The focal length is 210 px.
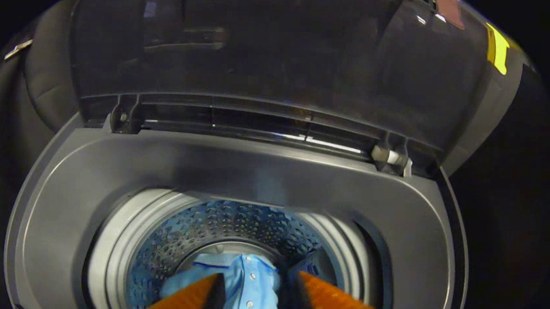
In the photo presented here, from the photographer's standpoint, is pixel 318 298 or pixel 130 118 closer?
pixel 318 298

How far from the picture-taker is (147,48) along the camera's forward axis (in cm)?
12.2

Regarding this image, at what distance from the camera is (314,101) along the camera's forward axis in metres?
0.152

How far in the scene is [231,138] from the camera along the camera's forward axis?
0.512 feet

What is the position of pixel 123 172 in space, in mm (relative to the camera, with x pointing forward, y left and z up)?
(166, 142, -12)

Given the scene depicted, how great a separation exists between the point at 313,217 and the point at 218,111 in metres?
0.139

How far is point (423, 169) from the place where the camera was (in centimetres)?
17.5

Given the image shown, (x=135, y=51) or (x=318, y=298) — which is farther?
(x=135, y=51)

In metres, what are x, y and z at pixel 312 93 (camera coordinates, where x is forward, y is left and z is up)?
(0.148, -0.027, 0.051)

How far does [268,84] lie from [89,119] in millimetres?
183

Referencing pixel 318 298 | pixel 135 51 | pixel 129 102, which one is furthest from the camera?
pixel 129 102

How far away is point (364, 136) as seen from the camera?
0.169 metres

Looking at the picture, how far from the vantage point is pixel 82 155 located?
0.135 m

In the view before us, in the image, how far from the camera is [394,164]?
160mm

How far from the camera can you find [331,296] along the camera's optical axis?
0.296ft

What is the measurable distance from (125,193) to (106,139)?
0.072m

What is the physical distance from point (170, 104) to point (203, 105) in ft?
0.095

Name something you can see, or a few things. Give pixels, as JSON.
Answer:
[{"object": "drum", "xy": [206, 226]}, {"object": "lid", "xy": [265, 40]}, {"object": "washing machine", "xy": [55, 210]}]
